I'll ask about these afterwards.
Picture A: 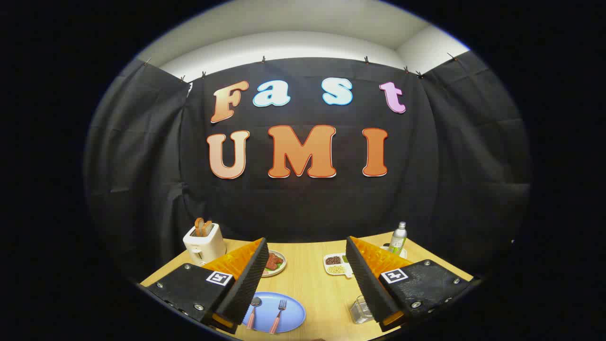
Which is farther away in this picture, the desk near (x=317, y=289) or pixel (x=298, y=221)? pixel (x=298, y=221)
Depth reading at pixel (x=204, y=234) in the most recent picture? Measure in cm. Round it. 46
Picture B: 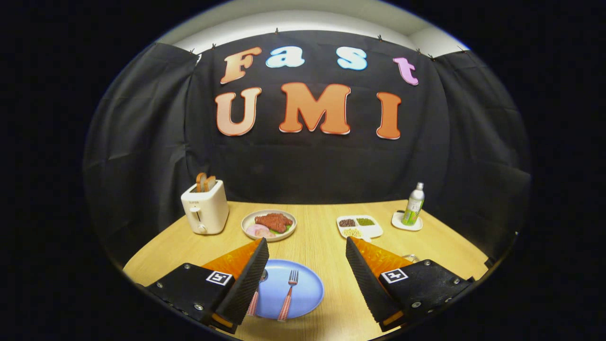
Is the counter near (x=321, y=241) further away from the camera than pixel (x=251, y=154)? no
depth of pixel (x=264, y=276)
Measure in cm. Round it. 28
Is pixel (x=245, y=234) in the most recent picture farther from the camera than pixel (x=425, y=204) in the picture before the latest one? no
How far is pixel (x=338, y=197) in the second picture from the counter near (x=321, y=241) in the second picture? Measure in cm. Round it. 42
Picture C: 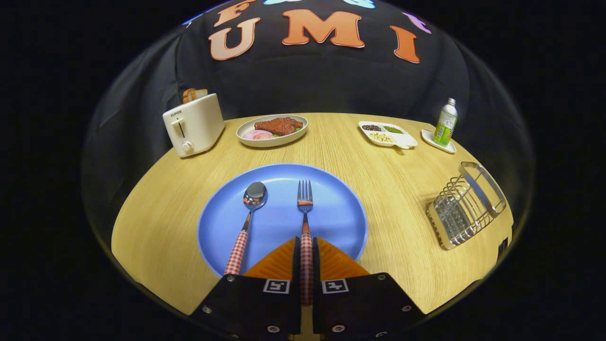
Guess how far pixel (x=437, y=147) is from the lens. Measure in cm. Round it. 35
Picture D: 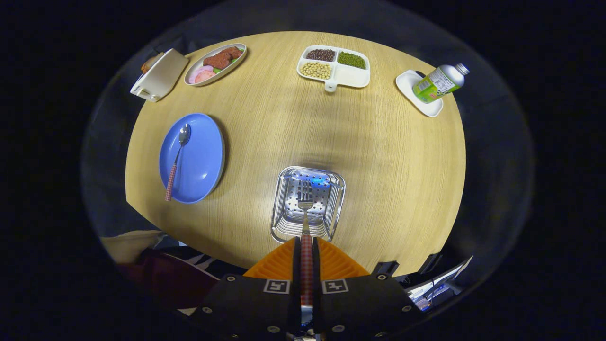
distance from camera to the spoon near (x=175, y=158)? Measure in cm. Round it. 26
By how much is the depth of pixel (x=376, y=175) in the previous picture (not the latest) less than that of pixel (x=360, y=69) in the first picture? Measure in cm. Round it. 52
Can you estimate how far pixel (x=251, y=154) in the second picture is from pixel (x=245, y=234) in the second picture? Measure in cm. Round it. 49
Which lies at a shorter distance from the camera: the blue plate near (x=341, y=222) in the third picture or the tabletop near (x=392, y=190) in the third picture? blue plate
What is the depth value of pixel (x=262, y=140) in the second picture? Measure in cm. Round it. 77
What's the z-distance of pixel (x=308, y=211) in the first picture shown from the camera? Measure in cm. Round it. 83
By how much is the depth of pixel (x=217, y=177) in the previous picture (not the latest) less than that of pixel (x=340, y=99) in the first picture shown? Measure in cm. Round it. 52
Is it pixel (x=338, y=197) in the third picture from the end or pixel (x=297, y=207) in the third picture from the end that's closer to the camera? pixel (x=297, y=207) in the third picture from the end
